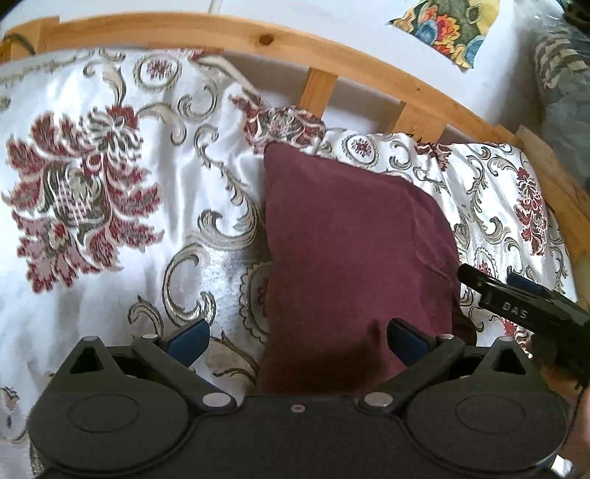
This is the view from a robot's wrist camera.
Q1. Please identify which of the wooden bed rail at (257, 40) and pixel (332, 94) is nearest the camera. Reply in plain English.
A1. Weighing the wooden bed rail at (257, 40) against pixel (332, 94) for camera distance, the nearer is the wooden bed rail at (257, 40).

Q2. Given 50 centimetres, is pixel (141, 226) nearer the camera than that?
A2. Yes

Q3. Is a patterned bedspread in the frame?
A3. Yes

